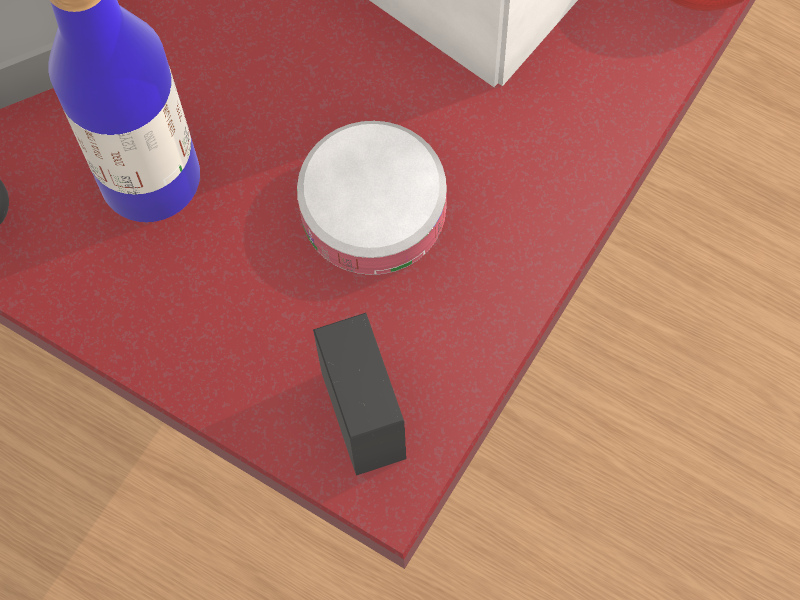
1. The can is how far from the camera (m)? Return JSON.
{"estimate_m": 0.928}
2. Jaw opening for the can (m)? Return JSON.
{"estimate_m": 0.084}
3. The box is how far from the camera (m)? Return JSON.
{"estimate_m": 0.845}
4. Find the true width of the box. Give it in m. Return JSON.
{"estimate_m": 0.031}
